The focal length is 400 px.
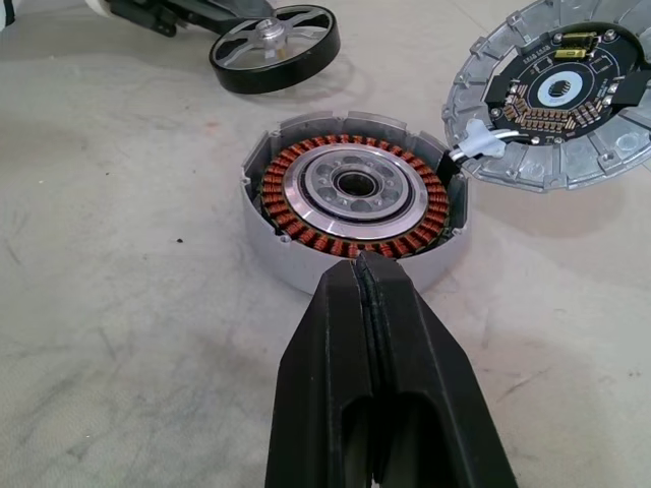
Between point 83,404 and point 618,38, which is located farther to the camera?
point 618,38

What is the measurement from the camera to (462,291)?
0.16m

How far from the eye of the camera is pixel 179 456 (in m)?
0.12

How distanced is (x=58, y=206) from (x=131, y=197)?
0.103 feet

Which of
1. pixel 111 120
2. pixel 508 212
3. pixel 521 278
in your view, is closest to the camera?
pixel 521 278

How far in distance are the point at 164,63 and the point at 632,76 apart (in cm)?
26.5

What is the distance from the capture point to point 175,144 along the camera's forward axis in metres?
0.21

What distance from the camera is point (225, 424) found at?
0.12m

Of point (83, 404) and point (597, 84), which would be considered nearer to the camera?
point (83, 404)

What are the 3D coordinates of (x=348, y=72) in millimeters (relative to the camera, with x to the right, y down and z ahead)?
(20, -120, 282)

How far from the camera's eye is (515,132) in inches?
6.36

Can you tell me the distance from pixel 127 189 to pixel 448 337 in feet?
0.56

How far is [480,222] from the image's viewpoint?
0.19 meters

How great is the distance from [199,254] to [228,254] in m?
0.01

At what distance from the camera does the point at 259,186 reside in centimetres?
17.9

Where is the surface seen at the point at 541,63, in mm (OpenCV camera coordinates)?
(92, -75, 164)

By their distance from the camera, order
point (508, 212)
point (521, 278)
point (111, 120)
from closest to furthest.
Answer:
point (521, 278) < point (508, 212) < point (111, 120)

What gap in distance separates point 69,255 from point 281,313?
0.09 m

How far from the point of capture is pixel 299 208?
0.16 metres

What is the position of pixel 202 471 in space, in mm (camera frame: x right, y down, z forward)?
(-34, 66, 114)

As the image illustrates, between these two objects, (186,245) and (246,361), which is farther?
(186,245)

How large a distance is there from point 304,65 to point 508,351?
0.618 feet

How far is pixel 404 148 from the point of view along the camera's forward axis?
19.3 cm
